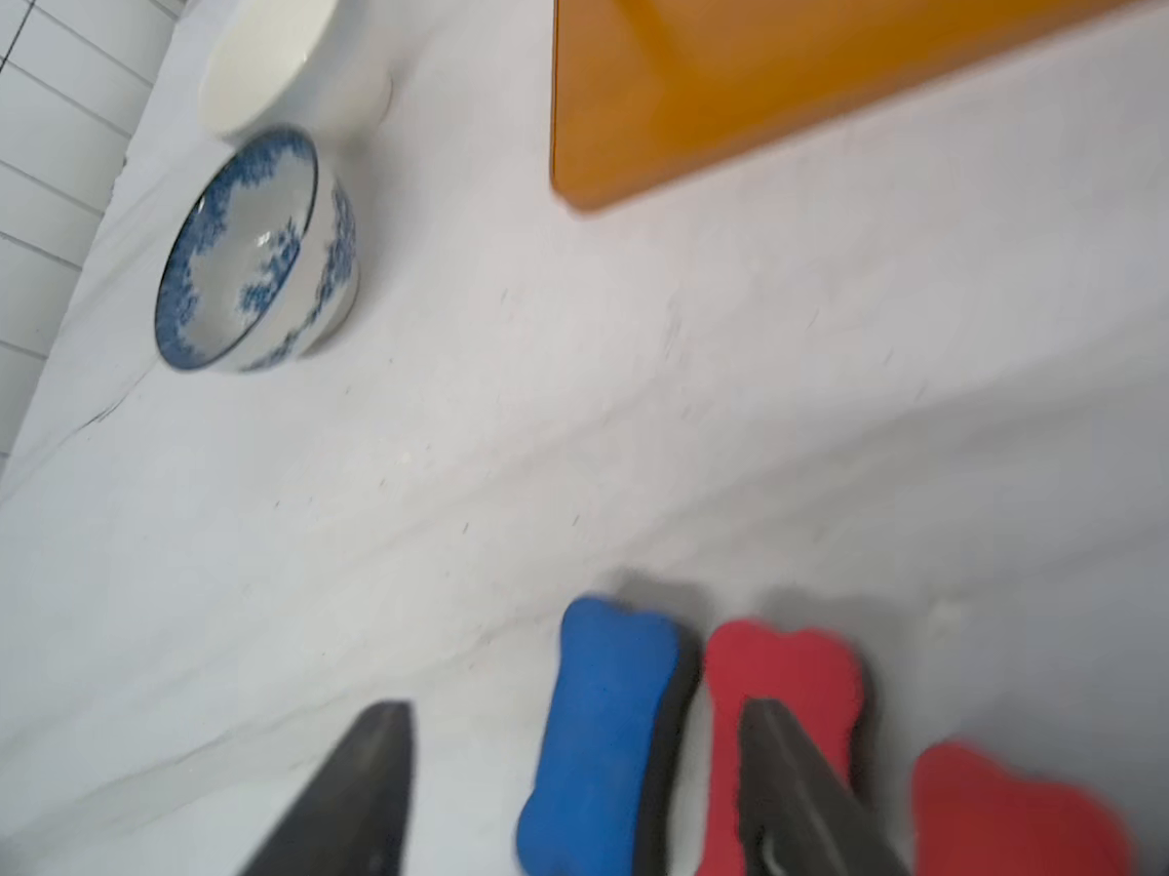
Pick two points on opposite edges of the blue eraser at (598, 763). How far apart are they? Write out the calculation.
Physical span ≈ 3.6 cm
Edge pixels: (541, 751), (671, 779)
Span in the image = √((671 - 541)² + (779 - 751)²) = 133 px
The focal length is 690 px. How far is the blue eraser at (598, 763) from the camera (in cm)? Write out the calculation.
Distance = focal length × physical span / span in the image = 690 × 3.6 / 133 = 18.7 cm
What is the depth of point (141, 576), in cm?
37.2
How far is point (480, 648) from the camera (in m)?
0.24
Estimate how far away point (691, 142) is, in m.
0.25
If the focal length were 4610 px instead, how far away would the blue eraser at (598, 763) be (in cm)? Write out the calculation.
Distance = focal length × physical span / span in the image = 4610 × 3.6 / 133 = 124.8 cm
